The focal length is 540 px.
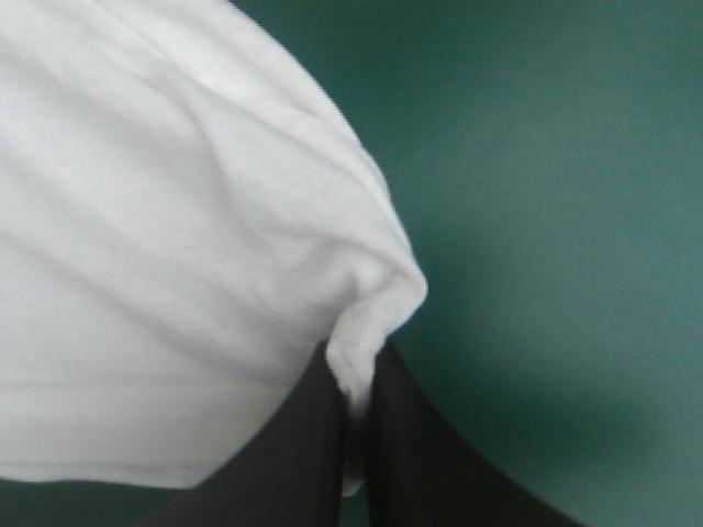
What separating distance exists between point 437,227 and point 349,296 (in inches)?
1.02

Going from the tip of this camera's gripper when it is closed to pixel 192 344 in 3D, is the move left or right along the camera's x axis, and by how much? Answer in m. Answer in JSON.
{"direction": "left", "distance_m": 0.038}

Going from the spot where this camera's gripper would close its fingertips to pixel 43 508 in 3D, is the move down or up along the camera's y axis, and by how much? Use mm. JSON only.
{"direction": "down", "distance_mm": 35}

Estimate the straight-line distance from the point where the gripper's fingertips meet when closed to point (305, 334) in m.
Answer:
0.01

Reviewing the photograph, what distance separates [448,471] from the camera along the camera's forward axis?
2.82 inches

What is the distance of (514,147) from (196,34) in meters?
0.08

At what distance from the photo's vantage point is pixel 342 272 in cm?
12.1

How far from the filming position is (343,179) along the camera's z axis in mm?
121

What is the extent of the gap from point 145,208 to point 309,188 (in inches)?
1.60

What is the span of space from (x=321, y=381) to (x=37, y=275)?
8.0 cm

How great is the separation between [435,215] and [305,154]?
0.03 metres

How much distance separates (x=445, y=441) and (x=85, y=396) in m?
0.09

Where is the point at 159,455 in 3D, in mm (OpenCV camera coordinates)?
(-45, 51, 129)

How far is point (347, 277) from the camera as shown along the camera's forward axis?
0.12m

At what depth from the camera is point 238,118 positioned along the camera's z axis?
0.12 meters

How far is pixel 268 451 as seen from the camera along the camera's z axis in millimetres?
76

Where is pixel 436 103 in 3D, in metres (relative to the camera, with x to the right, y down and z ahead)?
(0.020, -0.031, 0.126)

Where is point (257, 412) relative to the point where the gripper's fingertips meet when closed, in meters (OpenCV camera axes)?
(-0.023, 0.009, 0.005)

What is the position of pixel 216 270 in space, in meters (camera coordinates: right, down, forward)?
(-0.031, 0.008, 0.127)

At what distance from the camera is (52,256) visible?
0.13 metres

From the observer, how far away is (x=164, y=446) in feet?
0.42

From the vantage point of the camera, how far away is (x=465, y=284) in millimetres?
124
